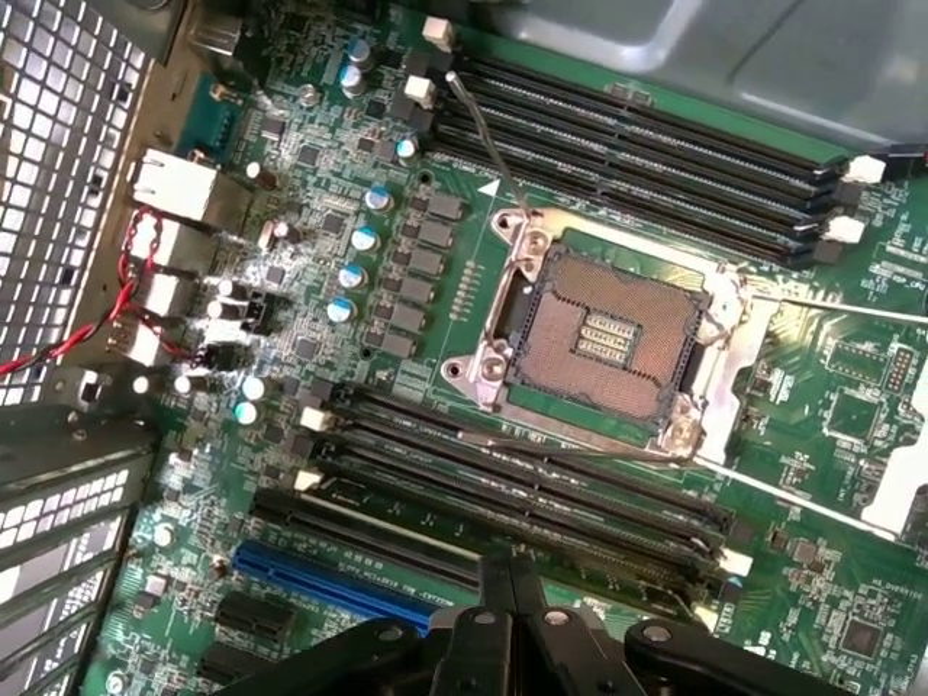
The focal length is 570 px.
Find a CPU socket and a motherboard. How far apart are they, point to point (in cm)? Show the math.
CPU socket: at (645, 351), depth ≈ 20.2 cm
Motherboard: at (648, 380), depth ≈ 20.2 cm
Difference across the image ≈ 1.0 cm
Depth difference = 20.2 - 20.2 = 0.0 cm
Straight-line distance = √(difference across the image² + depth difference²) = √(1.0² + 0.0²) = 1.0 cm
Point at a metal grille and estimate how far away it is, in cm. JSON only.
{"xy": [68, 71], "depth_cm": 14.6}
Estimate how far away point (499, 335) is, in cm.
20.6
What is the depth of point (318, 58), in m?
0.208
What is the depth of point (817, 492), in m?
0.202
